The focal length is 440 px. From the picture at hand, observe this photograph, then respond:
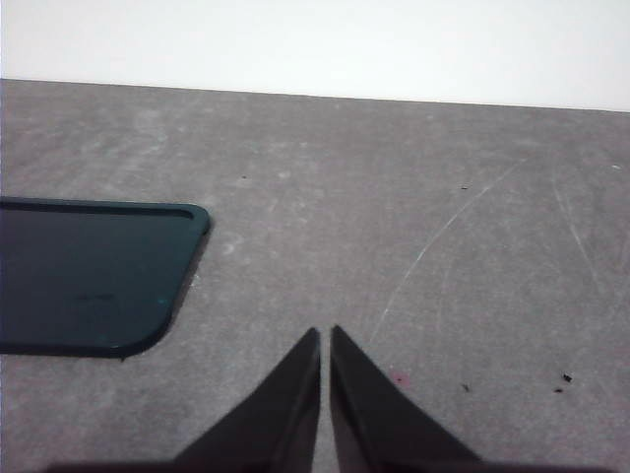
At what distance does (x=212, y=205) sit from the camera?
0.401 m

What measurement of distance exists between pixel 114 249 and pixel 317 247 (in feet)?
0.503

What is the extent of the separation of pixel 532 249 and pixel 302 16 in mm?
463

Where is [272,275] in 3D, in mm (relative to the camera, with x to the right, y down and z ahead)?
(-37, 29, 324)

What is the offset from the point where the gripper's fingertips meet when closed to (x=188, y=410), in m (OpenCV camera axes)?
(-0.070, 0.061, 0.108)

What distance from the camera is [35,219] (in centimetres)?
36.3

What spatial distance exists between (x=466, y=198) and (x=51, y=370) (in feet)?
1.198

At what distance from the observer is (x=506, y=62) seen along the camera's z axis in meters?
0.656

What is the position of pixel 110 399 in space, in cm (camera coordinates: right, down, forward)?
(-11.1, 8.6, 23.4)

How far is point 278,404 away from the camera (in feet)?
0.270

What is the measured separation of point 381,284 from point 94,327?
0.189m

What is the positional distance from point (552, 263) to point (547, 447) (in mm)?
171

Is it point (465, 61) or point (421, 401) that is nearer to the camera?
point (421, 401)

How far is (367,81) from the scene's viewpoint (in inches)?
26.65

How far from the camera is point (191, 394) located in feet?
0.781

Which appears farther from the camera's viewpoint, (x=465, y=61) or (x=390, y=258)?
(x=465, y=61)

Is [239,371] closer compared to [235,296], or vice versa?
[239,371]

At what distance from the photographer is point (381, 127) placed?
59.0cm

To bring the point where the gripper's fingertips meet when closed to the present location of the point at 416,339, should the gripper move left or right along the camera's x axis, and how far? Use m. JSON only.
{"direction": "right", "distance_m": 0.058}

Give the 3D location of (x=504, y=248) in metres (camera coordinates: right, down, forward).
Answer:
(0.150, 0.011, 0.369)

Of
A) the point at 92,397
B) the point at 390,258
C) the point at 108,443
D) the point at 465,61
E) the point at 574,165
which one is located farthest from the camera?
the point at 465,61

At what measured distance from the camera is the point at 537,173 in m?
0.495

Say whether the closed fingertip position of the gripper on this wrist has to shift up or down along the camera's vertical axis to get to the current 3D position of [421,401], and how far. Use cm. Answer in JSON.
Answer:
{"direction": "down", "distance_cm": 6.1}

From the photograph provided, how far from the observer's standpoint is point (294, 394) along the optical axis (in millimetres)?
86

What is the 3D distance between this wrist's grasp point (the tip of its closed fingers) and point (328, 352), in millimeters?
149

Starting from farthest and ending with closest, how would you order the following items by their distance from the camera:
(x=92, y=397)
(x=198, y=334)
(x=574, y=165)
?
(x=574, y=165) → (x=198, y=334) → (x=92, y=397)

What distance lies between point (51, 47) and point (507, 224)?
2.242ft
